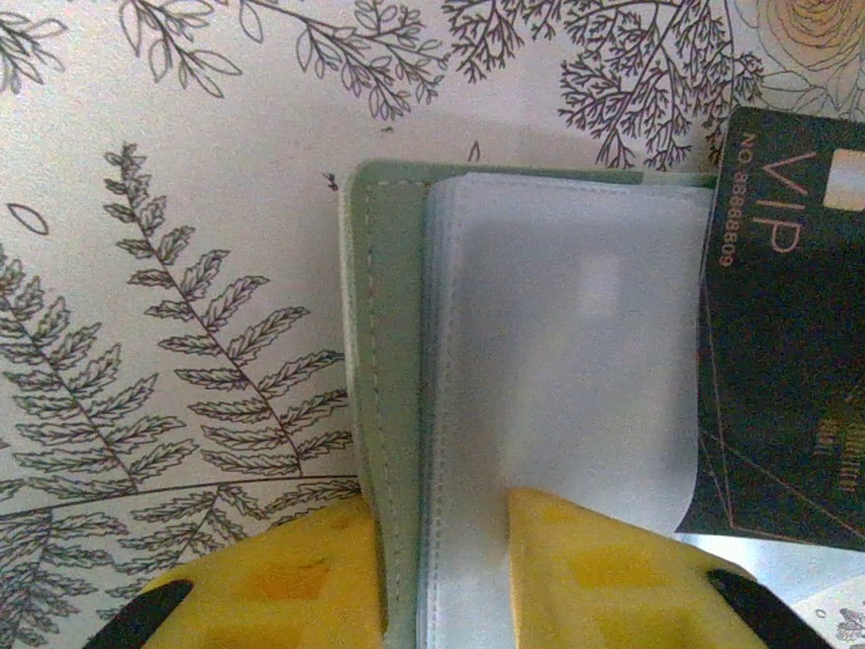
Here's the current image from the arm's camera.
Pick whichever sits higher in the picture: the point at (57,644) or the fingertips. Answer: the fingertips
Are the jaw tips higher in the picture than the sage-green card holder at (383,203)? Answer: no
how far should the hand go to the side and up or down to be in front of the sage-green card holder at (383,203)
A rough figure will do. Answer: left 1 cm; up 5 cm
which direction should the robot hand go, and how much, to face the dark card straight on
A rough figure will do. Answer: right 6 cm; up 3 cm
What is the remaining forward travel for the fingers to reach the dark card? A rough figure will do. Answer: 2 cm
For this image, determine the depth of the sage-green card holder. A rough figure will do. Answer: 8 cm
